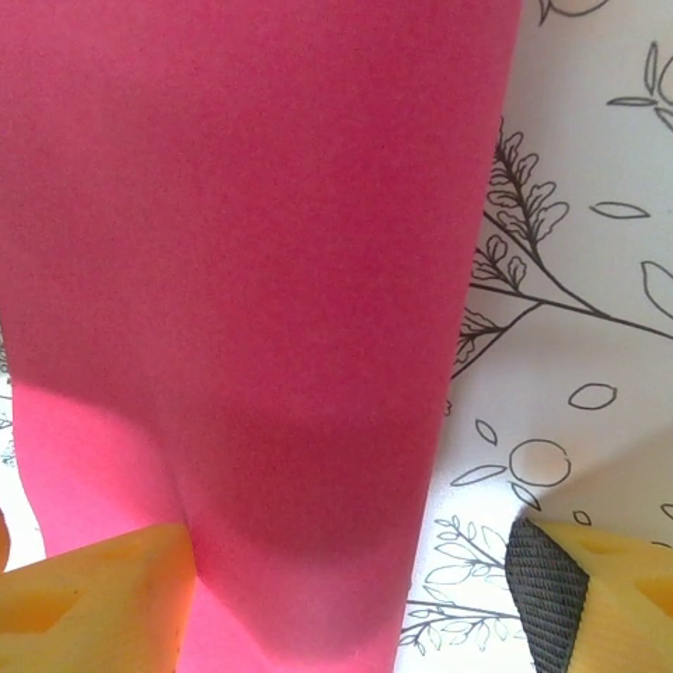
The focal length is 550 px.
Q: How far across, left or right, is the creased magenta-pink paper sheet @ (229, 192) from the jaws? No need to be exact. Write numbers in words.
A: two centimetres to the left
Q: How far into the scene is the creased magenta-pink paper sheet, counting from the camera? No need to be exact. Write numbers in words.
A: seven centimetres
